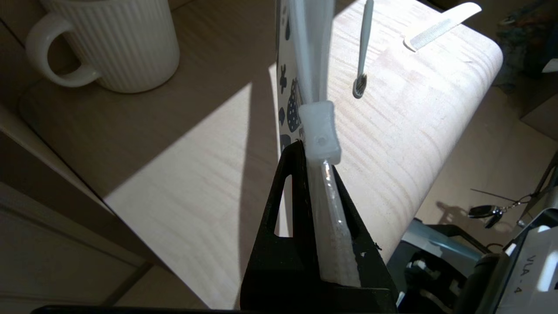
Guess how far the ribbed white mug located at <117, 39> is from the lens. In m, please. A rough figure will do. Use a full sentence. From the lens, the ribbed white mug located at <117, 39> is about 0.22 m away.
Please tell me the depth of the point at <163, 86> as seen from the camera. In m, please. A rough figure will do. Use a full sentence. The picture puts the point at <163, 86> at a depth of 0.29 m.
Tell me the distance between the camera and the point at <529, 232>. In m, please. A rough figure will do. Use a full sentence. In this image, the depth of the point at <529, 232> is roughly 0.42 m.
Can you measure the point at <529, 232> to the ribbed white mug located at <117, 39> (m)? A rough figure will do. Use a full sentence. A string stretched from the point at <529, 232> to the ribbed white mug located at <117, 39> would measure 0.57 m.
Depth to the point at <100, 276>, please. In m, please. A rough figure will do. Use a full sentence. The point at <100, 276> lies at roughly 0.69 m from the camera.
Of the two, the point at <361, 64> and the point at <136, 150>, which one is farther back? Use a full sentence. Measured from the camera, the farther of the point at <361, 64> and the point at <136, 150> is the point at <361, 64>.
